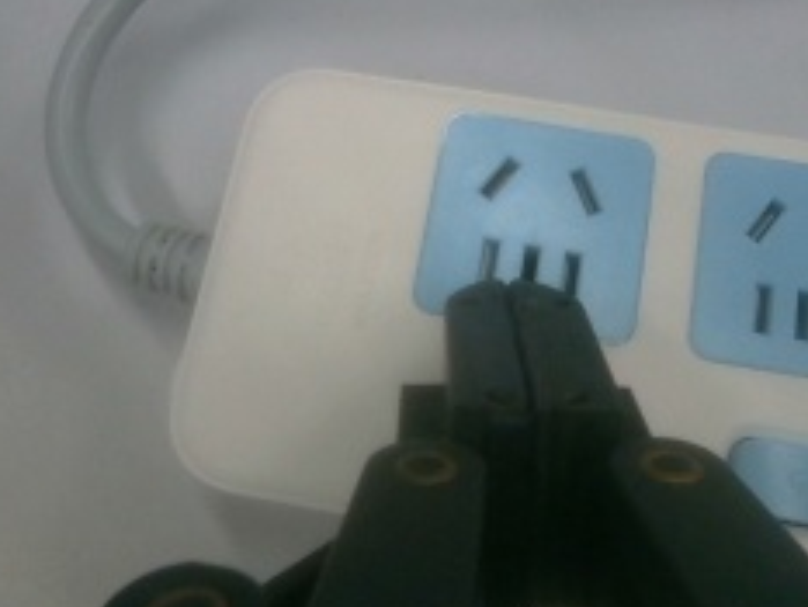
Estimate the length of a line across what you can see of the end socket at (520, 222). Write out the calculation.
Actual size ≈ 3.5 cm
Edges: (429, 208), (644, 242)
Apparent size = √((644 - 429)² + (242 - 208)²) = 218 px
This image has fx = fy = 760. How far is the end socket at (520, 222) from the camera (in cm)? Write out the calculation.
Depth = focal length × actual size / apparent size = 760 × 3.5 / 218 = 12.2 cm
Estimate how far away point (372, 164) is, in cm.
12.3
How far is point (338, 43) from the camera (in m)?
0.16
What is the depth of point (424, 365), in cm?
11.5
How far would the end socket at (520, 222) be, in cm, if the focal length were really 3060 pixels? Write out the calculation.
Depth = focal length × actual size / apparent size = 3060 × 3.5 / 218 = 49.1 cm
